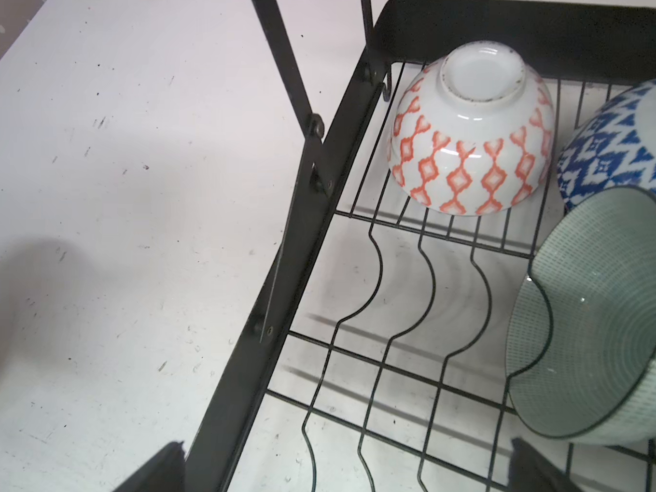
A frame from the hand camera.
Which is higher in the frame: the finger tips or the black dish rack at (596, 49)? The black dish rack at (596, 49)
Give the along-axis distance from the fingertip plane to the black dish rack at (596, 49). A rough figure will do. About 8 in
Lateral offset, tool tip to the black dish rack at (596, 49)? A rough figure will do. 7 in right
